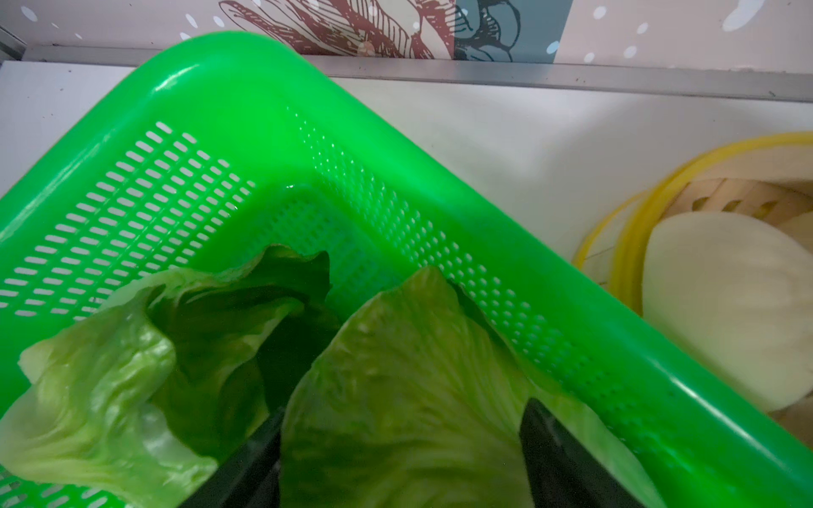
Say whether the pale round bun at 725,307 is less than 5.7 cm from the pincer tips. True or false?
false
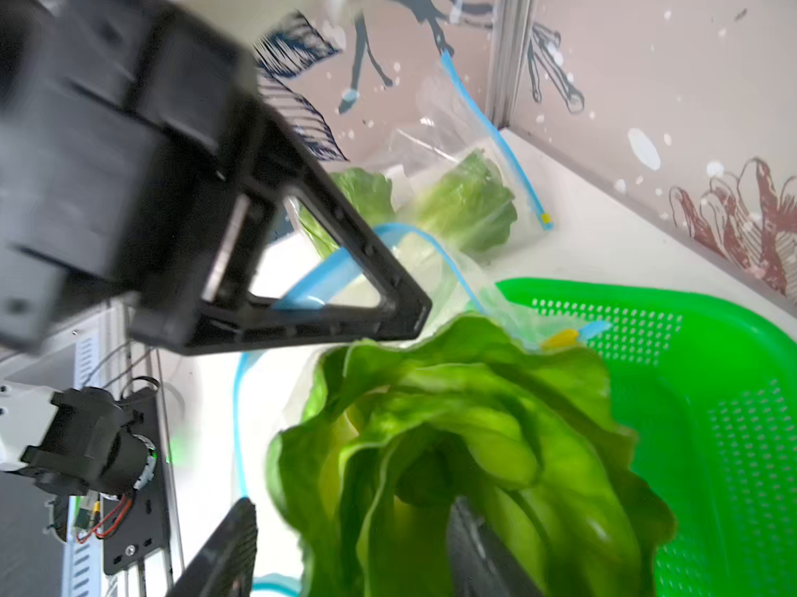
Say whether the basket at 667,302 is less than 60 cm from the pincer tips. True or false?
true
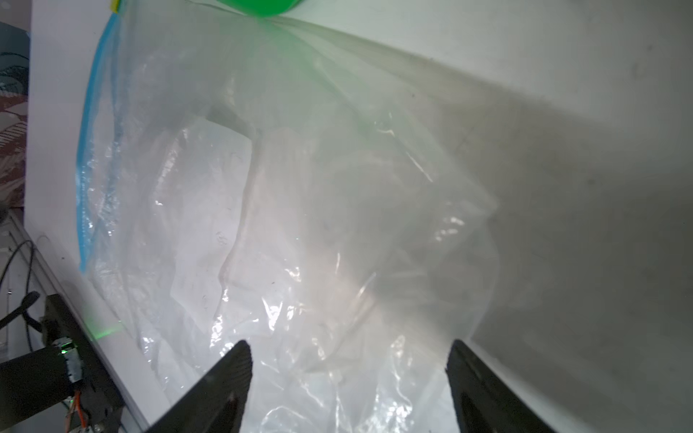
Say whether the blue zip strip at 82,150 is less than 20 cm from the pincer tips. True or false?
false
